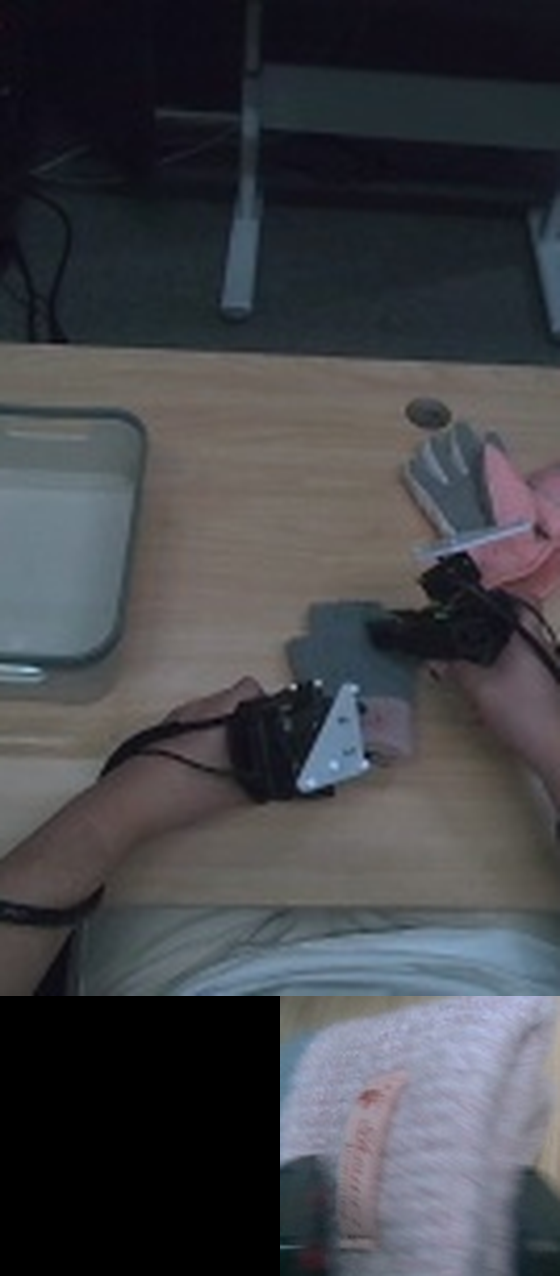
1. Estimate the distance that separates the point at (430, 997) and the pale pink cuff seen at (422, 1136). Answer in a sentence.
In the real scene, the point at (430, 997) and the pale pink cuff seen at (422, 1136) are separated by 8.1 centimetres, point to point.
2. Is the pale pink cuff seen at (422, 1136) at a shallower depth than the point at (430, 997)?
Yep
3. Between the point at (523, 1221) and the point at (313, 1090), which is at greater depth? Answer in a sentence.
From the camera's viewpoint, the farther of the point at (523, 1221) and the point at (313, 1090) is the point at (313, 1090).
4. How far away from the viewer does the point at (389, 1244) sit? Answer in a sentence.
The point at (389, 1244) is at a depth of 8.6 centimetres.
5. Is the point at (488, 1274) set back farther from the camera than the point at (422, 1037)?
Nope
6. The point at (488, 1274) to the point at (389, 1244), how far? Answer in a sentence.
The estimated distance from the point at (389, 1244) to the point at (488, 1274) is 1.6 centimetres.
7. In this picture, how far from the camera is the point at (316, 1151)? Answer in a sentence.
From the viewpoint of this photo, the point at (316, 1151) is 10.1 centimetres away.
